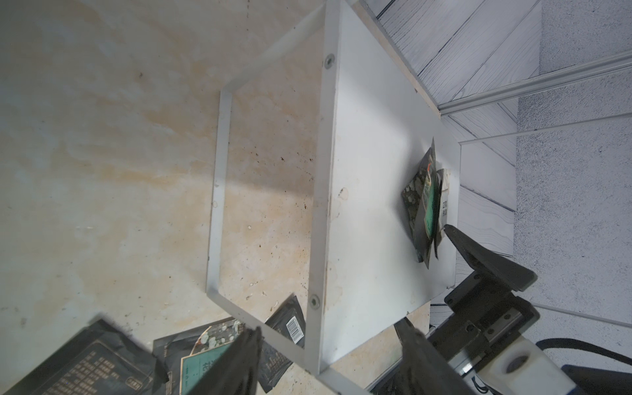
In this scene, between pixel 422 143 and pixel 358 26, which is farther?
pixel 422 143

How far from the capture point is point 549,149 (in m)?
0.621

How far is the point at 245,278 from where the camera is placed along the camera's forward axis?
260 mm

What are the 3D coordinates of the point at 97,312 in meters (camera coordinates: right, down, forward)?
(-0.176, 0.075, 0.171)

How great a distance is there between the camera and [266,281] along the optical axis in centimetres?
27.9

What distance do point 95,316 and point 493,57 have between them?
860 mm

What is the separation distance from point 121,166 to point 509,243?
34.65 inches

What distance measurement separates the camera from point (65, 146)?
0.517 ft

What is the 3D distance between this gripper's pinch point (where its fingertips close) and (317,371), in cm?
4.2

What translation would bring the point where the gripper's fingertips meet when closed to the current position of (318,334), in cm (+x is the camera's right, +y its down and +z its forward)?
(-0.3, 1.4, 2.6)

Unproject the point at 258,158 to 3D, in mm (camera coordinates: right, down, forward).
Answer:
(-79, -58, 267)

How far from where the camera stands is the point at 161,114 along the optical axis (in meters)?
0.197

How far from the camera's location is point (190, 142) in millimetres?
214

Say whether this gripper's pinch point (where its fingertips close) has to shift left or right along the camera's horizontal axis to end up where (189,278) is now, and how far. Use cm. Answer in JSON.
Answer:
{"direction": "left", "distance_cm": 13.2}

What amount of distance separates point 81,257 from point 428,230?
0.909ft

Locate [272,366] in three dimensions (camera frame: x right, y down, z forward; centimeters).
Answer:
(-6.7, 19.1, 28.6)

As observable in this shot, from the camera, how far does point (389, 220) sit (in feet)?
0.561

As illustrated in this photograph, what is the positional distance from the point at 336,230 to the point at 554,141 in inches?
32.34

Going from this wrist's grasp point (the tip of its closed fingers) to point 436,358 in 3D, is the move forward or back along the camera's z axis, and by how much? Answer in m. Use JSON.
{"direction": "back", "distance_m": 0.023}

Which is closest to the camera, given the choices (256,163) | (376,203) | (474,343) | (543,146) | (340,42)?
(340,42)

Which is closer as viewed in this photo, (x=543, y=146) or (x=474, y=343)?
(x=474, y=343)

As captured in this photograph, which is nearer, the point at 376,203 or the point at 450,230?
the point at 376,203

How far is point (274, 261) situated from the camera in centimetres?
28.8

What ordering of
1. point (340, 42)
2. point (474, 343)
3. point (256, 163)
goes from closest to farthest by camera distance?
point (340, 42), point (474, 343), point (256, 163)

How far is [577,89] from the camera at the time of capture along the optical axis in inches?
23.26

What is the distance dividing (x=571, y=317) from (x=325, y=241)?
2.678 ft

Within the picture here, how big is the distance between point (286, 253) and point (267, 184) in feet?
0.296
